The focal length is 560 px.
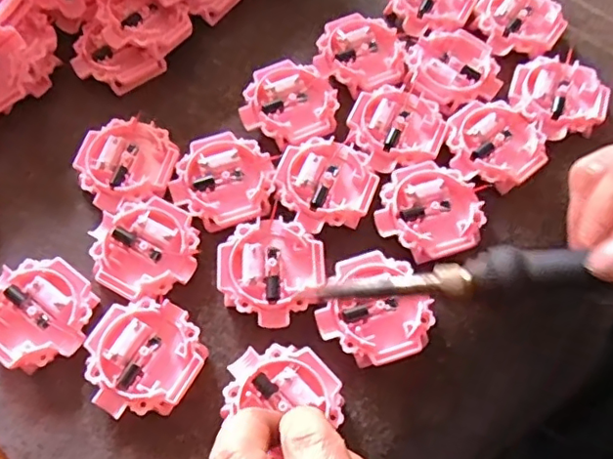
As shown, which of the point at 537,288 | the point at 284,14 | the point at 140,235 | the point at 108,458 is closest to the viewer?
the point at 537,288

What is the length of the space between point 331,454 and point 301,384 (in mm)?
60

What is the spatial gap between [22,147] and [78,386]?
145mm

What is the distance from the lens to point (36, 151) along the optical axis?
316 mm

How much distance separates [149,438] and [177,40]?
0.221 m

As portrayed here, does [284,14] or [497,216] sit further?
[284,14]

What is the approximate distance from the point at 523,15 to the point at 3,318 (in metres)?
0.344

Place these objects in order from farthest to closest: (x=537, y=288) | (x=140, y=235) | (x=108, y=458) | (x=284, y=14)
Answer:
(x=284, y=14)
(x=140, y=235)
(x=108, y=458)
(x=537, y=288)

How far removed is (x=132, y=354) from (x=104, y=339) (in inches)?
0.62

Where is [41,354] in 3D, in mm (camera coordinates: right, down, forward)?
(-124, 58, 257)

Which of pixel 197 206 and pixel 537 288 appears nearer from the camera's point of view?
pixel 537 288

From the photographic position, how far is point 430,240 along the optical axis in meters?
0.286

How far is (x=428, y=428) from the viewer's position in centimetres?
27.2

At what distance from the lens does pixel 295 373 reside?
0.839ft

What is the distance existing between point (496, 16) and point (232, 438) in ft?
0.954

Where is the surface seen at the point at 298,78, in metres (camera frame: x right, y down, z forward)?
(-0.005, -0.087, 0.324)

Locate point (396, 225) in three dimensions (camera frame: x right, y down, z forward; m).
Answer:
(0.046, -0.002, 0.292)

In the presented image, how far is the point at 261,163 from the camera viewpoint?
0.990 feet

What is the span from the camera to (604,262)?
17.4 centimetres

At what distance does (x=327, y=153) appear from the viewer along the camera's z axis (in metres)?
0.306

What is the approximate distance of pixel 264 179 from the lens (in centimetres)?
29.7

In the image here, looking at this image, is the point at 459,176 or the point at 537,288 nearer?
the point at 537,288

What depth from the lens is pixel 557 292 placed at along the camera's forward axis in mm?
187
